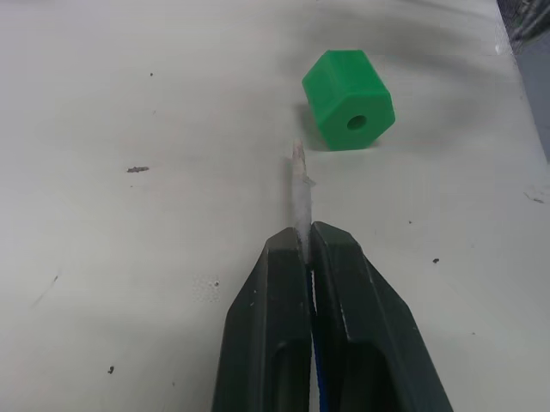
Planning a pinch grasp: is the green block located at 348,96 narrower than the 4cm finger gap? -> Yep
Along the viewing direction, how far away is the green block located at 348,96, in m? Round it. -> Roughly 0.12m
